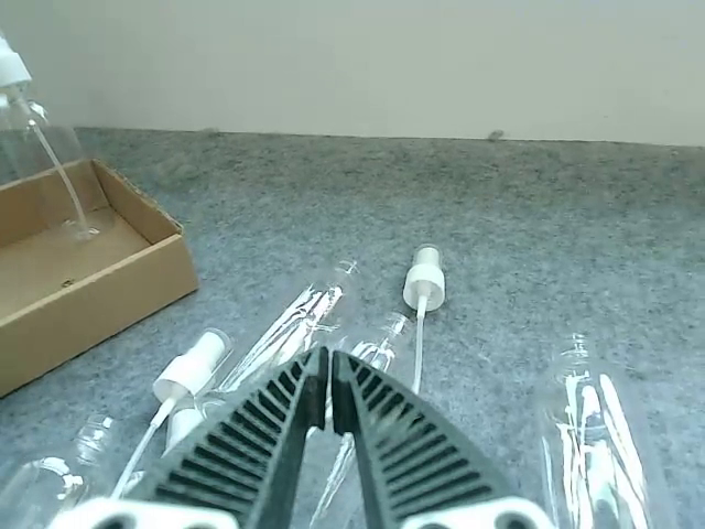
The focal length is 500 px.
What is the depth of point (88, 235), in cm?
35.5
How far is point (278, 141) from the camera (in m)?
0.455
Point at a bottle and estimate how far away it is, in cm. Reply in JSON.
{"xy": [603, 476], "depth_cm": 20.3}
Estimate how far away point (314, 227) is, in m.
0.350
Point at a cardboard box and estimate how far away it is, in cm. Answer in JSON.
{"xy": [69, 294], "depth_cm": 24.7}
